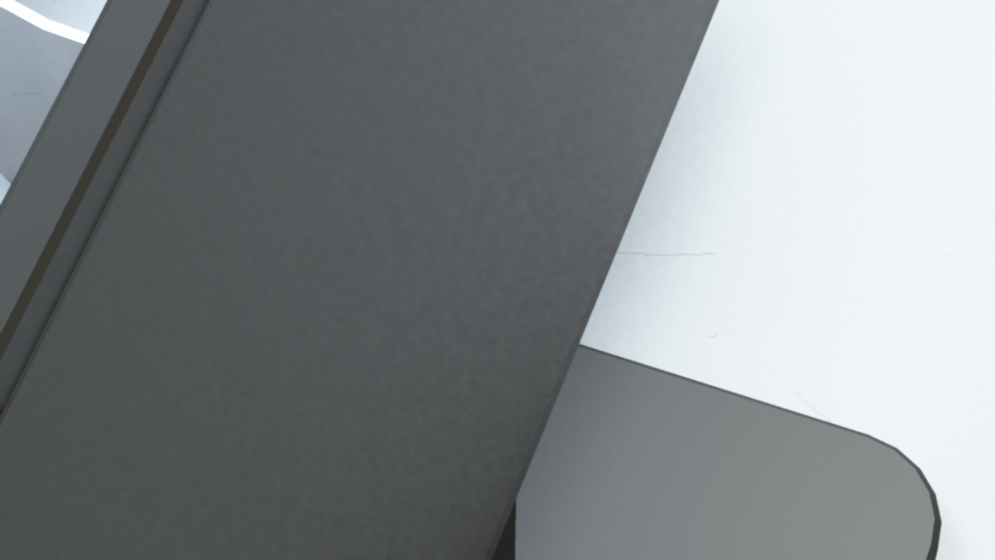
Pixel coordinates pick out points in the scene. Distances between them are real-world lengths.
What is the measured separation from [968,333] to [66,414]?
0.537 m

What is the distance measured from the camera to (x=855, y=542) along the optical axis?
0.857 metres

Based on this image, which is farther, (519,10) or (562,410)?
(562,410)

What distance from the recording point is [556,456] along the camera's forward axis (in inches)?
34.20

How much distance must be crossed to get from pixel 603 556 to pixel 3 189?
0.194 meters

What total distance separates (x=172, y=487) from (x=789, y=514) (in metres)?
0.431

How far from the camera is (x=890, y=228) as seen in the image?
0.917 metres

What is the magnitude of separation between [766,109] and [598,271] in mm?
211

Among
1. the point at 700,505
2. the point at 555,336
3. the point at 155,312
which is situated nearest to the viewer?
the point at 155,312

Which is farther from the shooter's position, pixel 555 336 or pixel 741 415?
pixel 741 415

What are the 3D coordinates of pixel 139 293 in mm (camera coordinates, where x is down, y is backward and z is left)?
(2, -405, 42)

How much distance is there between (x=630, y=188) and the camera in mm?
743

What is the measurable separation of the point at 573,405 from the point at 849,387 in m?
0.073

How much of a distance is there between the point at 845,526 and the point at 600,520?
0.060 meters

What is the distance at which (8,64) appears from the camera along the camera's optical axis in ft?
2.819

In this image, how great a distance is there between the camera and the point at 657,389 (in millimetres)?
879

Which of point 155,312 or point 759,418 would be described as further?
point 759,418

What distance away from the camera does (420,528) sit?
2.049 ft

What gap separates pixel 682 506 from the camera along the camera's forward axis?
86.2 centimetres

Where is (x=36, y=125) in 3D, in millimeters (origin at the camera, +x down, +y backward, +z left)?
(-39, -878, 116)

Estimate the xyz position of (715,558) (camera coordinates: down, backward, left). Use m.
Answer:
(0.068, -0.854, -0.053)

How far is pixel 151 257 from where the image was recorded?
405 mm

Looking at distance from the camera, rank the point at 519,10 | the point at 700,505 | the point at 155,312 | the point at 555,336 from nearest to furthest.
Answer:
the point at 155,312 < the point at 519,10 < the point at 555,336 < the point at 700,505
